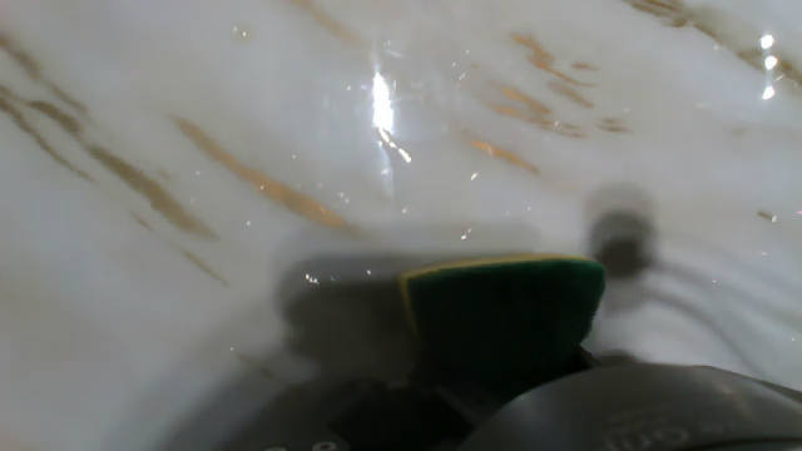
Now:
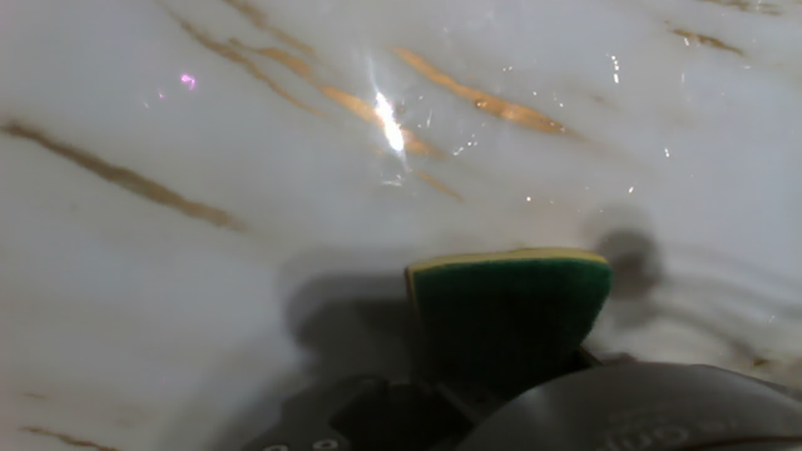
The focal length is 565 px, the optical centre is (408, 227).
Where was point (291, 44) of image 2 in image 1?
[64, 102]
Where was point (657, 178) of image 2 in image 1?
hidden
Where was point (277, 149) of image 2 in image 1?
[36, 208]
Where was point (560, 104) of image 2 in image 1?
[344, 200]
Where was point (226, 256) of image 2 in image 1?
out of view
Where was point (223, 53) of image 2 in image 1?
out of view
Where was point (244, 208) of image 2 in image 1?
out of view
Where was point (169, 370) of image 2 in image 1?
out of view
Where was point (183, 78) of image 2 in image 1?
out of view
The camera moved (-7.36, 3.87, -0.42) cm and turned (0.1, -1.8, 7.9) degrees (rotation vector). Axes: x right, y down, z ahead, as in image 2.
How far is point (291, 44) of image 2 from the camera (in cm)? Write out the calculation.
Match in image 1: (64, 102)
Lens distortion: small
Without the rotation = (64, 102) rotated by (-0.1, 1.8, -7.9) degrees = (74, 152)
Disparity in x = 74 - 291 = -217 px
Pixels from centre = 74 - 408 = -334 px
Depth = (focal length * move right - pixels from centre * move ahead) / disparity = (565 * (-7.36) - (-334) * (-0.42)) / (-217) = (-4158.4 - 140.28) / (-217) = -4298.68 / (-217) = 19.8 cm
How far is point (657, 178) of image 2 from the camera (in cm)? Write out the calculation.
Match in image 1: hidden, so can't triangulate
Estimated depth ≈ 21.2 cm
